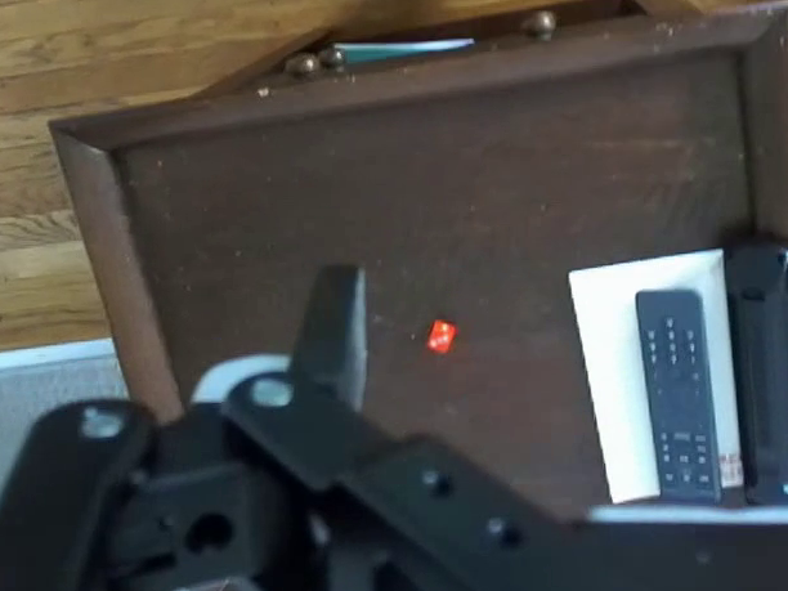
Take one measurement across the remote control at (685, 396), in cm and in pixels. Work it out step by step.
Actual size ≈ 4.4 cm
Opposite edges: (648, 401), (712, 394)
Apparent size = sqrt((712 - 648)^2 + (401 - 394)^2) = 64 px
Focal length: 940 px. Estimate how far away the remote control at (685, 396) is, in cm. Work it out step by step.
Depth = focal length * actual size / apparent size = 940 * 4.4 / 64 = 64.6 cm
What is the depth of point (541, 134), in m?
0.652
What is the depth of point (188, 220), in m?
0.701
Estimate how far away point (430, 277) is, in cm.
69.4
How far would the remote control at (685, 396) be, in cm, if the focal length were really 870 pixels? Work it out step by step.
Depth = focal length * actual size / apparent size = 870 * 4.4 / 64 = 59.8 cm
